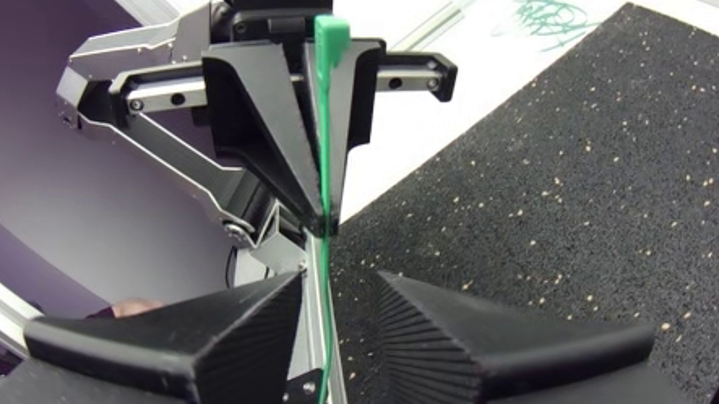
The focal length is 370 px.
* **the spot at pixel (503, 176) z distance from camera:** 0.384 meters
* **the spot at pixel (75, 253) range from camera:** 1.080 meters
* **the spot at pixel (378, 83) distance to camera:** 0.164 meters
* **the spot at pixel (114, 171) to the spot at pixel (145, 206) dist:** 0.223 meters
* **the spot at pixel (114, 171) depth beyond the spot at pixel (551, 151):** 1.043 meters
